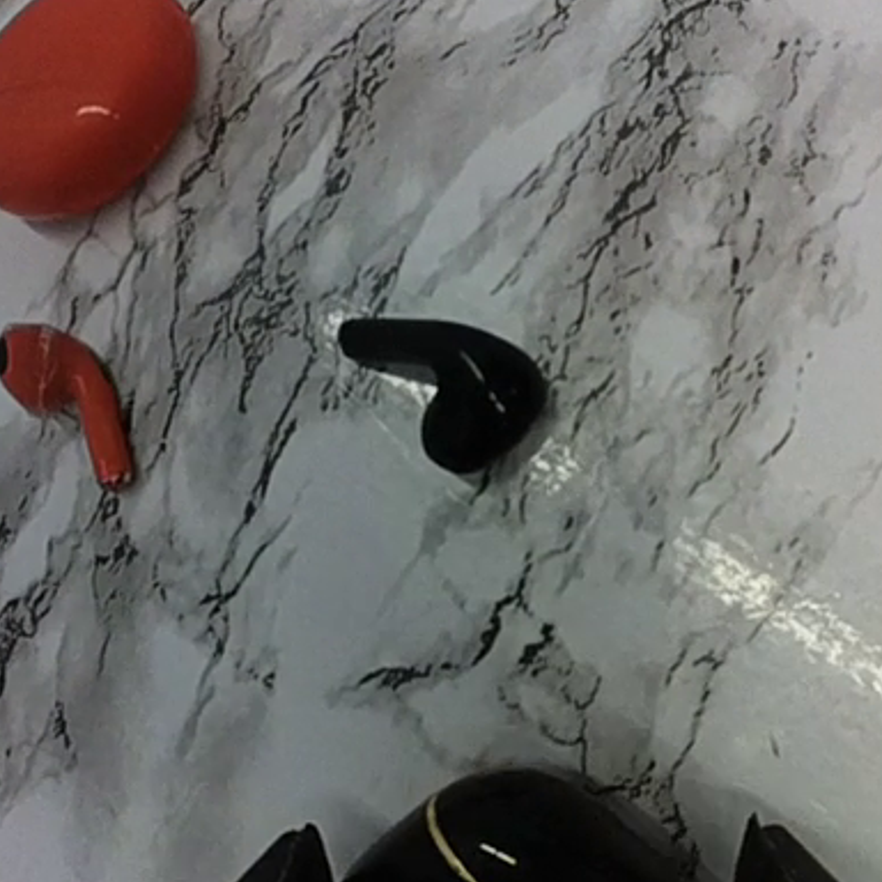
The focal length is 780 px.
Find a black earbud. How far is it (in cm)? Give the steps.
Position in the image: (490, 400)
Opposite edges: (408, 319), (512, 448)
Span in the image = sqrt((512 - 408)^2 + (448 - 319)^2) = 166 px
Physical span ≈ 2.2 cm
Distance = focal length * physical span / span in the image = 780 * 2.2 / 166 = 10.3 cm
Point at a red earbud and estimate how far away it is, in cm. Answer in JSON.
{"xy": [49, 370], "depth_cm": 10.7}
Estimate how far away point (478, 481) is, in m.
0.109
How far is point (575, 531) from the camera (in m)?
0.107
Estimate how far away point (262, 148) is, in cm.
11.8
